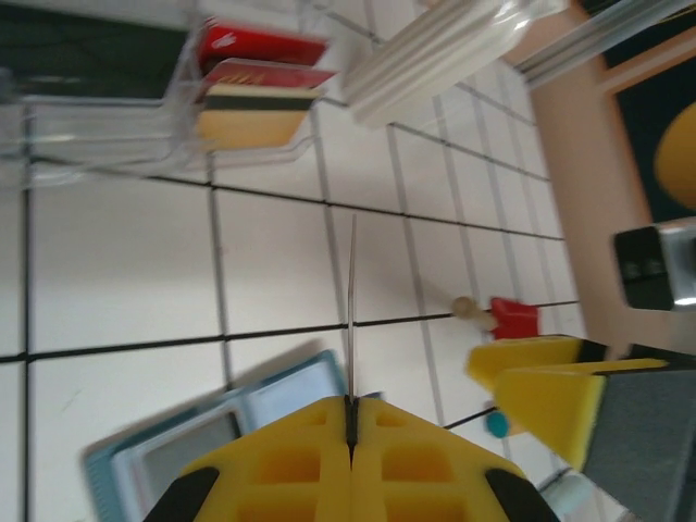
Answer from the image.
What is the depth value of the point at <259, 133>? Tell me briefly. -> Roughly 299 mm.
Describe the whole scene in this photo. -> A yellow gripper holding a thin metal rod or needle-like object points over a white tiled surface with dark grout lines. Red and tan cards stand in a clear plastic container at the upper left, and a blue-framed object lies near the gripper at the bottom. On the right are a yellow and grey object, a small red item and a black and silver device, with a peach-coloured area behind them.
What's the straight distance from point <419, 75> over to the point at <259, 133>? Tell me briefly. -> Estimated: 141 mm.
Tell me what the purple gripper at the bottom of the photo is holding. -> The gripper is yellow, not purple, and it is holding a thin metal rod or needle-like object.
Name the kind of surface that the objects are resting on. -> White square tiles with dark grout
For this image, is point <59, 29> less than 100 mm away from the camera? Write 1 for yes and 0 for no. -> 0
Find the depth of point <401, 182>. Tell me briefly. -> About 428 mm from the camera.
